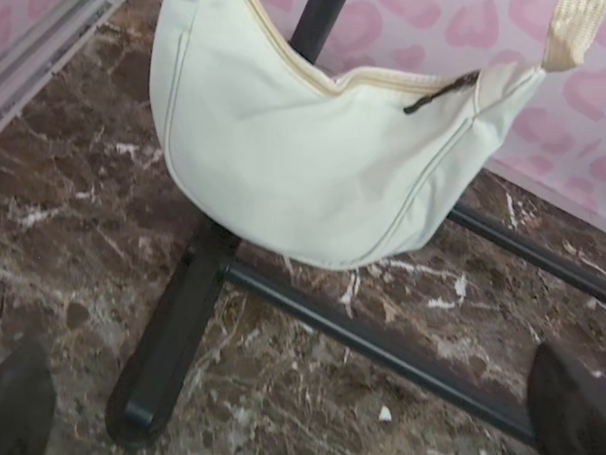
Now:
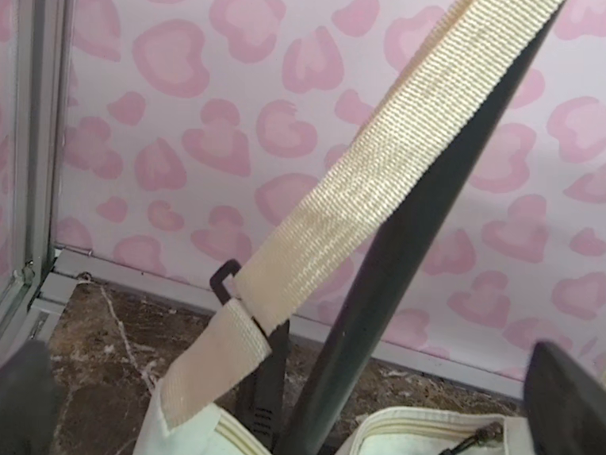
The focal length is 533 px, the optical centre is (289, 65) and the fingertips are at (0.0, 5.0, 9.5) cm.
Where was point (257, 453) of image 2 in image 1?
[267, 24]
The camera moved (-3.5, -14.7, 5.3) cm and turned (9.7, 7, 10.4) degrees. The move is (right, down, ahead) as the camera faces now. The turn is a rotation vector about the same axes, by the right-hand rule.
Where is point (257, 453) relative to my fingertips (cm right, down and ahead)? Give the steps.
Same point in image 1: (267, 24)
Lens distortion: small, but non-square pixels can throw off triangulation
Depth by eye ≈ 27.1 cm
Right of the camera ≈ -1.6 cm
Down from the camera ≈ 18.5 cm
Offset = (right, down, depth) − fingertips = (-1.6, 18.5, 27.1) − (0.0, 5.0, 9.5) = (-1.6, 13.5, 17.6) cm
Between the fingers? no
